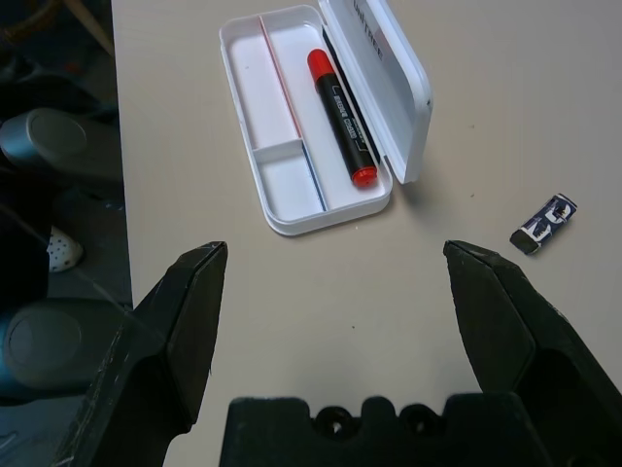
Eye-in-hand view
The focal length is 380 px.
Q: which is nearer, the point at (x=415, y=338) or the case @ (x=292, y=185)
A: The point at (x=415, y=338) is the nearer one.
Q: Could you figure out which of the point at (x=172, y=22) and the marker @ (x=340, y=116) is farther away?
A: My answer is the point at (x=172, y=22).
Q: If I'm looking through this camera, how far away is the point at (x=295, y=333), in centimeters? Roughly is fine.
A: About 23 centimetres from the camera.
Q: does the point at (x=345, y=102) sit closer to the lens than the point at (x=35, y=170) does
(yes/no)
A: yes
